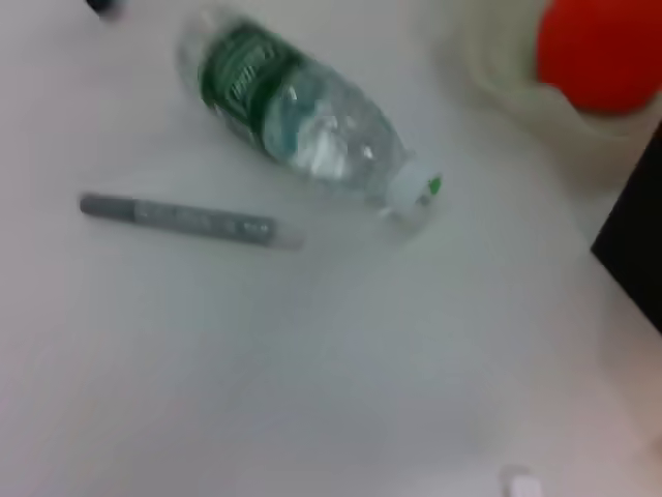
**Range to the bottle at (300, 119)?
[A] 71 centimeters [B] 34 centimeters**
B

**The surface at (83, 157) is it farther from camera than the surface at (291, 428)?
[A] No [B] Yes**
B

**closer one? the surface at (627, 168) / the surface at (68, 361)
[A] the surface at (68, 361) [B] the surface at (627, 168)**
A

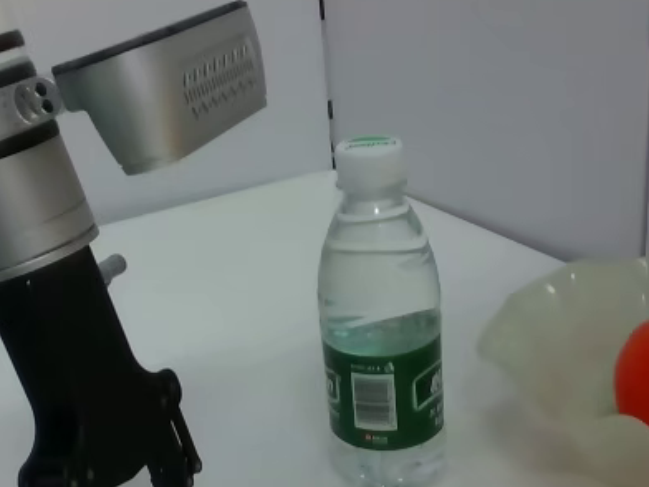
**Range to the surface at (472, 434)?
[A] 56 centimeters [B] 20 centimeters [C] 34 centimeters [D] 92 centimeters**
A

**The surface at (474, 259) is it farther from camera than the surface at (317, 464)?
[A] Yes [B] No**
A

**closer one? the surface at (53, 305) / the surface at (426, 17)
[A] the surface at (426, 17) [B] the surface at (53, 305)**
B

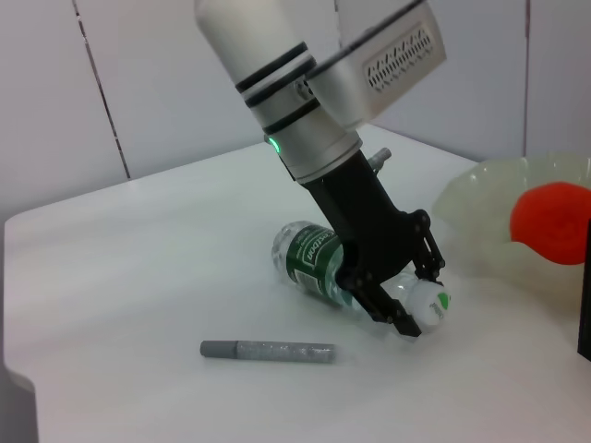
**Range to the pale fruit plate at (490, 208)?
[A] 123 centimeters [B] 258 centimeters [C] 59 centimeters [D] 542 centimeters**
C

**The surface at (256, 65) is it farther from camera than the orange at (555, 221)?
[A] No [B] Yes**
A

**closer one? the surface at (566, 415) / the surface at (322, 45)
[A] the surface at (566, 415) [B] the surface at (322, 45)**
A

